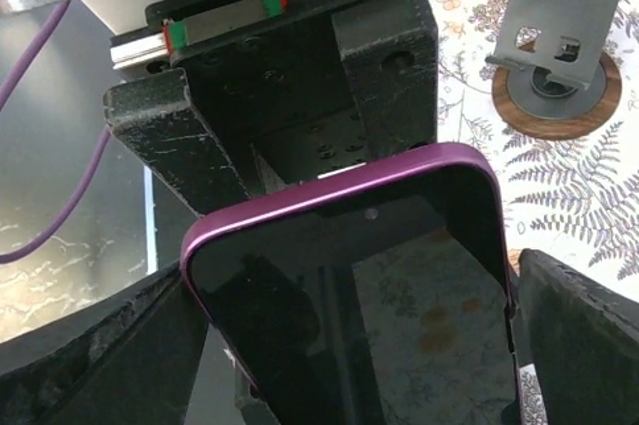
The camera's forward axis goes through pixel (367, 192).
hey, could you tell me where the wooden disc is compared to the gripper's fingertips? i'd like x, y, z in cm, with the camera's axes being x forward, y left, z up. (26.5, -13.1, 6.4)
